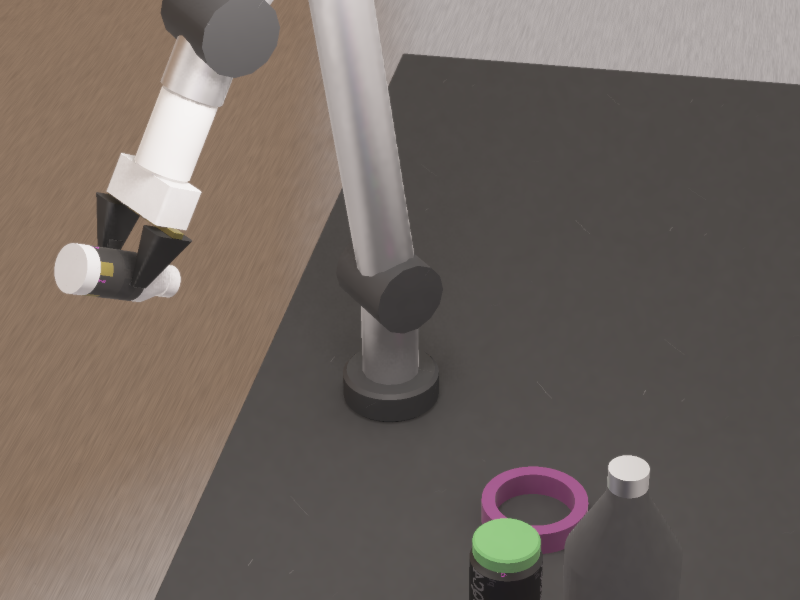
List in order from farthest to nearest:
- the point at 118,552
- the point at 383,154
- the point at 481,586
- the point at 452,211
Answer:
the point at 118,552
the point at 452,211
the point at 383,154
the point at 481,586

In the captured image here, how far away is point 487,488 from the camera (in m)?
1.816

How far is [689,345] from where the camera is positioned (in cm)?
205.3

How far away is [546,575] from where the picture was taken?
5.733 ft

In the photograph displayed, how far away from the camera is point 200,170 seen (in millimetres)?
3682

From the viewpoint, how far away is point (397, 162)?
1809 mm

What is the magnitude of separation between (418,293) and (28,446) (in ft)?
4.125

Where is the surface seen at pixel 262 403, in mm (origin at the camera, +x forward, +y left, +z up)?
(1975, 143, -107)

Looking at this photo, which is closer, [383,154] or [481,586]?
[481,586]

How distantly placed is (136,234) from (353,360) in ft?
5.185

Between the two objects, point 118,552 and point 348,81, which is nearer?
point 348,81

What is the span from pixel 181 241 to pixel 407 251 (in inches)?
10.53

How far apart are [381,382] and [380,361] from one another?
26 millimetres

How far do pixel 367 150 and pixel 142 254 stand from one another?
0.785ft

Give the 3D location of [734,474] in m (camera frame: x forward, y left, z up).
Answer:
(1.867, -0.328, -0.171)

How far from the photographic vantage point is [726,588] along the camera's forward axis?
1.730m

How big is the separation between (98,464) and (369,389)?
1088mm

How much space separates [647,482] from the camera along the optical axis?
4.520 ft

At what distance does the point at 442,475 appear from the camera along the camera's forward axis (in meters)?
1.872

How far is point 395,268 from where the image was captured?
185.8 centimetres

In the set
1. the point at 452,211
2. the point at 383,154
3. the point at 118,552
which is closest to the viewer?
the point at 383,154

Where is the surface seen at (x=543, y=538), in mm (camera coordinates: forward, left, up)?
(1762, -133, -221)
